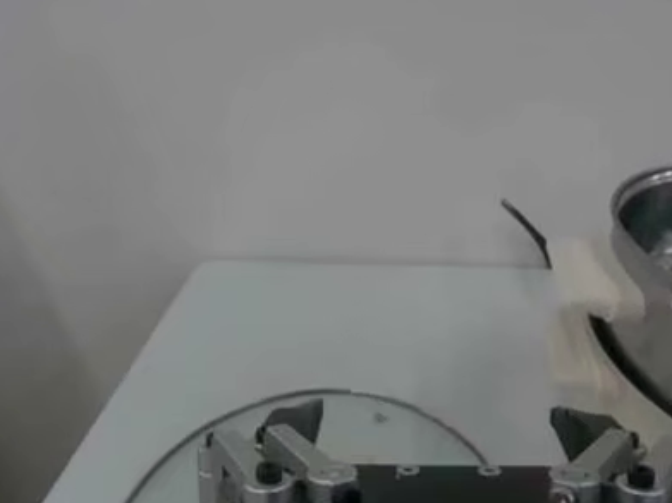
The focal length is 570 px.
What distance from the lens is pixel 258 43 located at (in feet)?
2.012

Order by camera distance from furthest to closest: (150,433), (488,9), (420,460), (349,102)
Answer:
1. (349,102)
2. (488,9)
3. (150,433)
4. (420,460)

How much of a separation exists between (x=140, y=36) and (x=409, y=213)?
34.4 cm

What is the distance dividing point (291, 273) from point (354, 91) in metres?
0.225

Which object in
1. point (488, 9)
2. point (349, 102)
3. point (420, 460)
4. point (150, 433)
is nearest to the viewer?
point (420, 460)

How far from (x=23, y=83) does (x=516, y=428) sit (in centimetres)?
62.3

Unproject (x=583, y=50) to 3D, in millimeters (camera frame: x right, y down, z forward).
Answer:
(259, -210, 571)

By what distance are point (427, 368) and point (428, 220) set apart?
208 millimetres

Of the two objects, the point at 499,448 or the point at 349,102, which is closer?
the point at 499,448

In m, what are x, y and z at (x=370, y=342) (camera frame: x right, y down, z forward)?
(0.036, 0.093, 0.576)

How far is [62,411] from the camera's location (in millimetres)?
877

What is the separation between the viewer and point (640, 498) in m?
0.135

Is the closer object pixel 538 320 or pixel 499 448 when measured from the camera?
pixel 499 448

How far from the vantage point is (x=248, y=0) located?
1.954 ft

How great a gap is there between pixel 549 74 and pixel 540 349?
0.291 m

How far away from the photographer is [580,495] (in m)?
0.138

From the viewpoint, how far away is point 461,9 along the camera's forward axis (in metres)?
0.571

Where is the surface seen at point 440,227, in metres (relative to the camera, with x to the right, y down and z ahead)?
(0.129, -0.029, 0.683)

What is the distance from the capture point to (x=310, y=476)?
15.3 centimetres

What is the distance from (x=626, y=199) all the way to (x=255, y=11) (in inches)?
16.47

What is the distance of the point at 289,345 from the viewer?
0.576m

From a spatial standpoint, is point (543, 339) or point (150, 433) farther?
point (543, 339)

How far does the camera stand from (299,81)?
62.5 cm
